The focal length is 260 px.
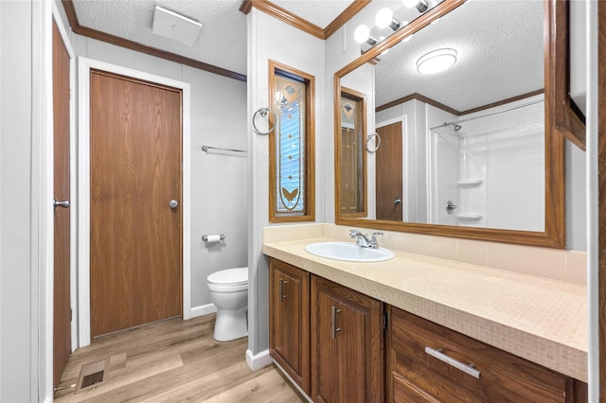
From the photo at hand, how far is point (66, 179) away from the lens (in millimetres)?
1721

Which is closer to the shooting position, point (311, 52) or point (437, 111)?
point (437, 111)

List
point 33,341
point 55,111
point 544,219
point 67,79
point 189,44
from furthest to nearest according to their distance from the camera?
1. point 189,44
2. point 67,79
3. point 55,111
4. point 33,341
5. point 544,219

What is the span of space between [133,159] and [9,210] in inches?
46.1

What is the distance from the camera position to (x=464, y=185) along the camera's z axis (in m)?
1.21

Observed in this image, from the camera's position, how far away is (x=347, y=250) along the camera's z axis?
1613mm

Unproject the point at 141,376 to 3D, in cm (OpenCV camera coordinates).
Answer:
(-99, 107, 158)

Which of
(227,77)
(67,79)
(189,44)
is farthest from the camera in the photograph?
(227,77)

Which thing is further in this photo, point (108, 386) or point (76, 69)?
point (76, 69)

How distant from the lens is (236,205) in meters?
2.58

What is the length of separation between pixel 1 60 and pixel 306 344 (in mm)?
1765

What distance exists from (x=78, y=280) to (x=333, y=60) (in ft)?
8.20

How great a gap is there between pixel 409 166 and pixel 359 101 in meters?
0.60

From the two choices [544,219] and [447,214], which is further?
[447,214]

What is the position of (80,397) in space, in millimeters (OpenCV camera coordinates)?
(-1225, 1079, 1409)

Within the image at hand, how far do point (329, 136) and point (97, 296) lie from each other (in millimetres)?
2160

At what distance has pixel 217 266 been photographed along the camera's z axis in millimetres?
2461

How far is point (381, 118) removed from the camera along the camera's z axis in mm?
1625

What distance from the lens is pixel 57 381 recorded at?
1.49 meters

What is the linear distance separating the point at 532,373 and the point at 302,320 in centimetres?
94

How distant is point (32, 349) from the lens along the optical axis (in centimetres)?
113

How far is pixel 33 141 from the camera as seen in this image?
1132mm

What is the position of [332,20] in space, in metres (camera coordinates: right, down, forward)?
(0.21, -1.30, 1.84)
